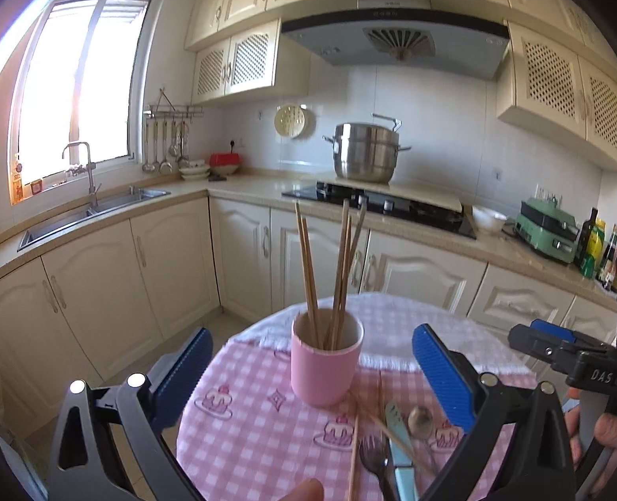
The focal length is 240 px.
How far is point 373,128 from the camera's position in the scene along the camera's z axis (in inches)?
33.73

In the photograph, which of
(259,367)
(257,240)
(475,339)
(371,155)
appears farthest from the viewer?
(257,240)

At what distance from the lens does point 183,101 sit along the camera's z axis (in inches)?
50.56

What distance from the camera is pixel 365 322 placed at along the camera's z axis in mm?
421

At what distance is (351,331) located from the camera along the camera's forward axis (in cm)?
27.5

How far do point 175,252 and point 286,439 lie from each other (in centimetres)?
103.9

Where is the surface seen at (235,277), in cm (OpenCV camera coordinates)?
(-38.3, 14.1, 123.7)

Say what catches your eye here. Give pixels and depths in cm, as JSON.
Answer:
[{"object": "table", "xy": [245, 441], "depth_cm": 20.9}, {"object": "cup", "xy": [327, 360], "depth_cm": 22.6}]

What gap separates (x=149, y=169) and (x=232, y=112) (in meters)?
0.757

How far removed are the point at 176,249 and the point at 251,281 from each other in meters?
0.405

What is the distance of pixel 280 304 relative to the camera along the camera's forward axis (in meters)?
1.131

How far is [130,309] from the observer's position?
2.815 ft

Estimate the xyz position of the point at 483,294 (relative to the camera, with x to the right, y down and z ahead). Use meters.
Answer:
(0.564, 0.137, 0.629)

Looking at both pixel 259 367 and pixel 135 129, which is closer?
pixel 259 367

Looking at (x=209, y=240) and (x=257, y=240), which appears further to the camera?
(x=209, y=240)

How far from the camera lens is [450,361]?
0.241 feet

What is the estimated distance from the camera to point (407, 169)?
1.149 m

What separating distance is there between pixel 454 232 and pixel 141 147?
1.704 m
